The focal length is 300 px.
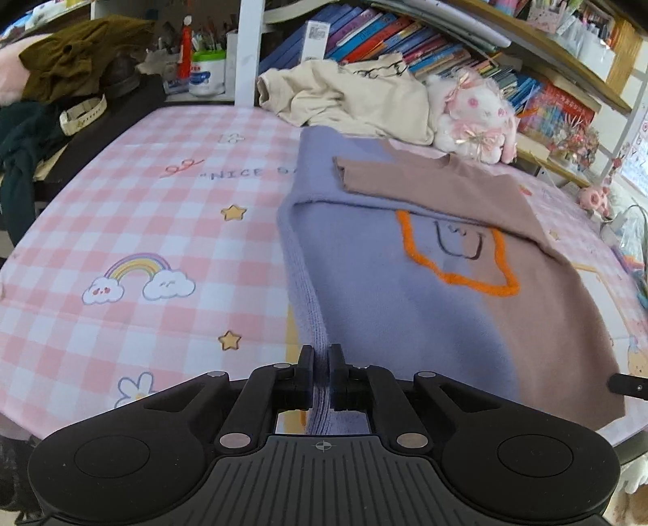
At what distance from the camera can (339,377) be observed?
0.101 m

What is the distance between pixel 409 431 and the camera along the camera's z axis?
0.063m

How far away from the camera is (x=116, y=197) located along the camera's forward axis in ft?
0.923

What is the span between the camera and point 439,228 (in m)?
0.307

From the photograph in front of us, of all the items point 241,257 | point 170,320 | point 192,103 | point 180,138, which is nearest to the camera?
point 170,320

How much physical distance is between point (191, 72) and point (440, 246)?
23.56 inches

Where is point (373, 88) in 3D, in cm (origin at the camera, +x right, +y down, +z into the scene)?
(8.7, -34.8, 46.7)

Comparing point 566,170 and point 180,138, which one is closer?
point 180,138

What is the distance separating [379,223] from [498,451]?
0.257 meters

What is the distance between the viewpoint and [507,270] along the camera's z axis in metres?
0.287

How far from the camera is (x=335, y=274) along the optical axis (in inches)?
8.50

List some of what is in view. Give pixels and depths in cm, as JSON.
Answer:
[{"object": "pink checked tablecloth", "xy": [122, 202], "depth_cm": 27.6}, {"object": "two-tone sweater", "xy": [405, 304], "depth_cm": 21.4}, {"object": "white plush rabbit", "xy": [474, 117], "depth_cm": 44.5}, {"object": "crumpled cream garment", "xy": [357, 97], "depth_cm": 45.7}]

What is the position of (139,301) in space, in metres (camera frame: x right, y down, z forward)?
(-0.145, 0.017, 0.206)

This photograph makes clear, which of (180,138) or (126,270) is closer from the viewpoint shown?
(126,270)

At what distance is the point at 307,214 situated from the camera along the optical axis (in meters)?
0.273

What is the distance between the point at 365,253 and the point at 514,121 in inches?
20.01

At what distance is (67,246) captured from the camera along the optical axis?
225 millimetres

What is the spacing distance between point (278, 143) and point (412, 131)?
0.243 m
